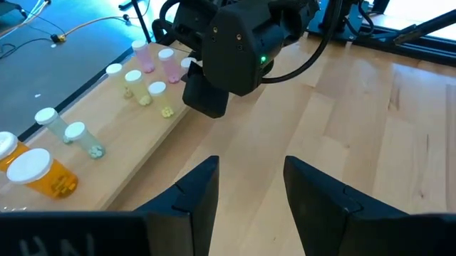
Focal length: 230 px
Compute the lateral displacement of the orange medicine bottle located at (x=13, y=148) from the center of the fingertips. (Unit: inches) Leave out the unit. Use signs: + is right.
-11.5
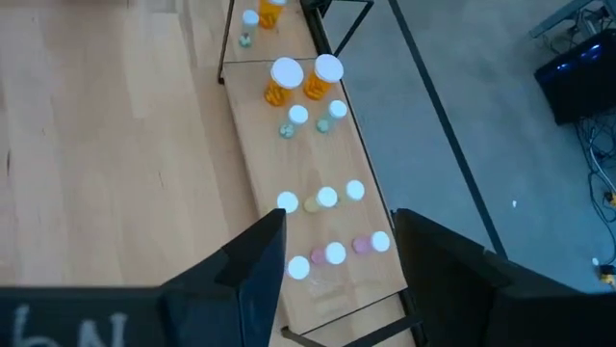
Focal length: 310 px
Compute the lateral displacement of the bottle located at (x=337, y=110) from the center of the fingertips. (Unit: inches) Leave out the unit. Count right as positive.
+1.4
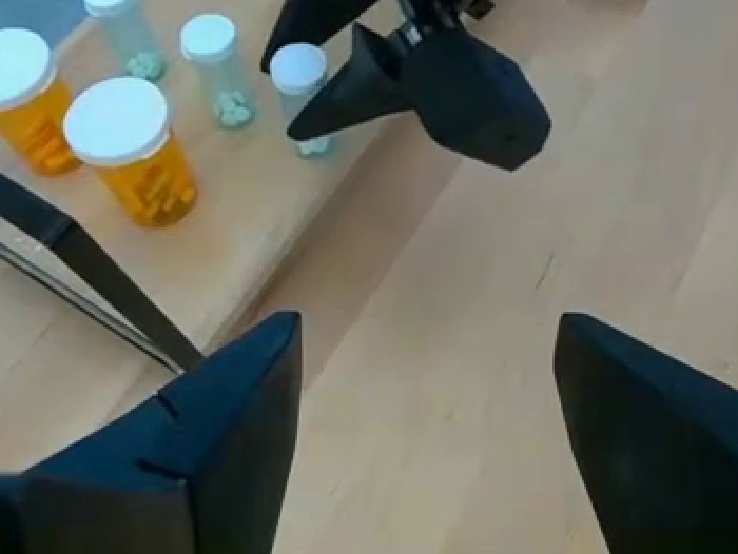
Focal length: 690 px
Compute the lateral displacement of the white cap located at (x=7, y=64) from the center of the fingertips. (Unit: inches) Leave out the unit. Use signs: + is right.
-7.0
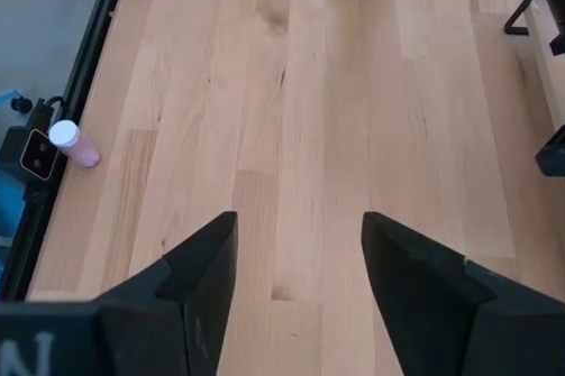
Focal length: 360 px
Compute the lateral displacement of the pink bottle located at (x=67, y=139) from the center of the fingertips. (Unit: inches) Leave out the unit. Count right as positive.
-7.6
